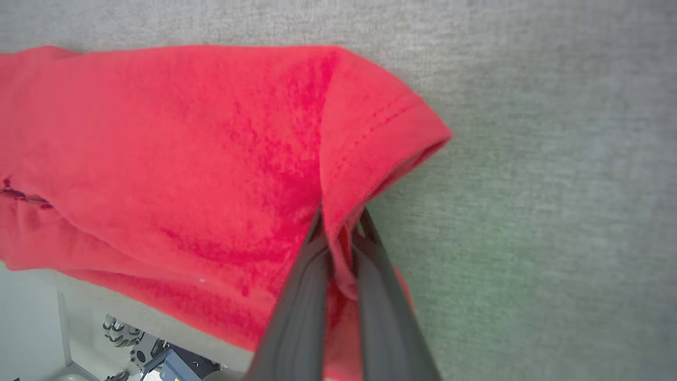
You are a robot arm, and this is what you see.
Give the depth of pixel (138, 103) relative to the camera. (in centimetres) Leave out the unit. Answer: 11.8
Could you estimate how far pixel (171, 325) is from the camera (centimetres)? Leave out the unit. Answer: 17.3
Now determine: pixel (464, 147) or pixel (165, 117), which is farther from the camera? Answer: pixel (165, 117)
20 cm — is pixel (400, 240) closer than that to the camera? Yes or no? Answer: Yes
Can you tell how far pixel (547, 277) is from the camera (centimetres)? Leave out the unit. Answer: 8.9
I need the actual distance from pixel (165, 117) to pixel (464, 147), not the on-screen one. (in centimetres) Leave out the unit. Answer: 12.5
